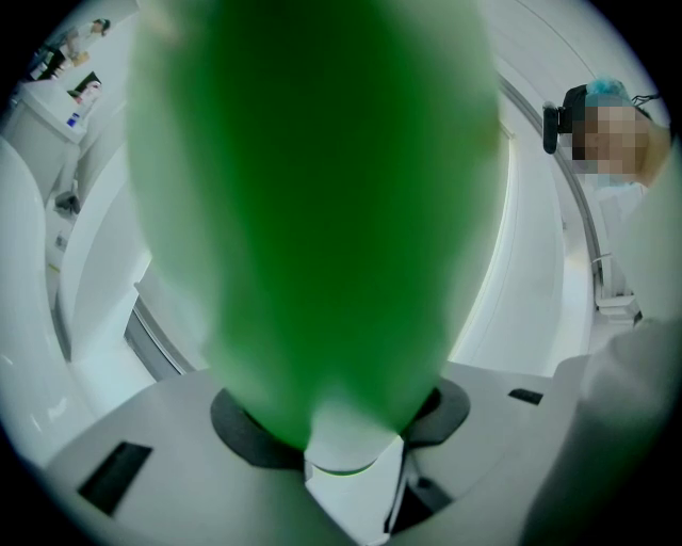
Query: Let me know the depth of the surface at x=481, y=309. (Unit: m) Use a full sentence.
Result: The camera is separated from the surface at x=481, y=309 by 0.347 meters.
